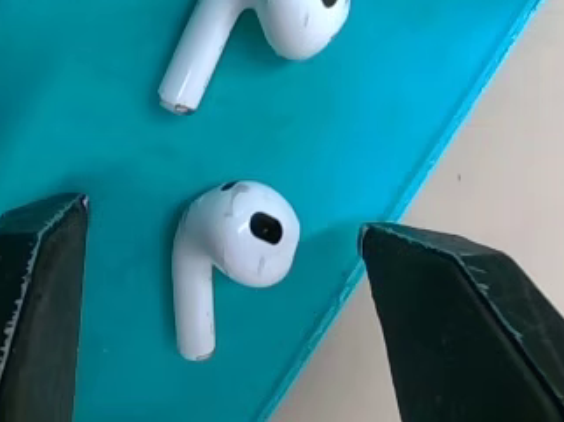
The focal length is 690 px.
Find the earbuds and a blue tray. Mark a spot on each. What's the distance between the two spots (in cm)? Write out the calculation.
Earbuds: at (232, 249), depth ≈ 9.6 cm
Blue tray: at (84, 77), depth ≈ 9.6 cm
Difference in the image plane ≈ 3.1 cm
Depth difference = 9.6 - 9.6 = 0.0 cm
Straight-line distance = sqrt(difference in the image plane^2 + depth difference^2) = sqrt(3.1^2 + 0.0^2) = 3.1 cm
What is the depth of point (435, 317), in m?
0.086
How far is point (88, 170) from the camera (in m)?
0.100
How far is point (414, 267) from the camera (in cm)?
9.6
